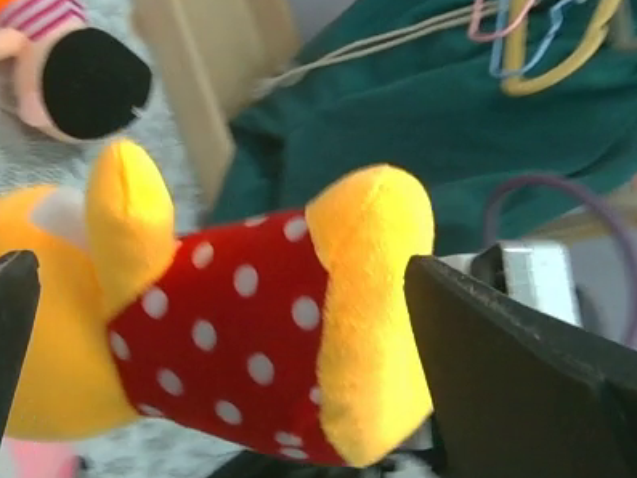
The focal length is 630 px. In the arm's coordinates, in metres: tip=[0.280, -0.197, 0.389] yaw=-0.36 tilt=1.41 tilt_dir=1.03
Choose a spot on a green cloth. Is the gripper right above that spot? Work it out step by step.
Green cloth: at (422, 108)
Where the gripper would land: (61, 313)
Error right in the picture ~ 0.347 m
Error up in the picture ~ 0.251 m
Picture right, in the arm's axes = (cos(yaw), sin(yaw)) = (cos(-0.36), sin(-0.36)) = (0.936, -0.352)
Picture up, in the arm's axes = (-sin(yaw), cos(yaw)) = (0.352, 0.936)
Move = error right * picture right + error up * picture up = 0.347 * (0.936, -0.352) + 0.251 * (0.352, 0.936) = (0.413, 0.113) m
Target = tip + move = (0.280, -0.197) + (0.413, 0.113) = (0.693, -0.084) m
Length of the move = sqrt(0.413**2 + 0.113**2) = 0.428 m
Lined up (within 0.02 m)? 0.428 >= 0.02, so no
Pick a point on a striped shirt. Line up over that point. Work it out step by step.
Striped shirt: at (44, 8)
Where the gripper would land: (61, 313)
Error right in the picture ~ 0.086 m (as if seen from straight overhead; perspective puts the point's pixel left of the landing spot)
Error up in the picture ~ 0.305 m
Picture right, in the arm's axes = (cos(yaw), sin(yaw)) = (cos(-0.36), sin(-0.36)) = (0.936, -0.352)
Picture up, in the arm's axes = (-sin(yaw), cos(yaw)) = (0.352, 0.936)
Move = error right * picture right + error up * picture up = 0.086 * (0.936, -0.352) + 0.305 * (0.352, 0.936) = (0.188, 0.255) m
Target = tip + move = (0.280, -0.197) + (0.188, 0.255) = (0.468, 0.058) m
Length of the move = sqrt(0.188**2 + 0.255**2) = 0.317 m
Lined up before the move (within 0.02 m)? 0.317 >= 0.02, so no
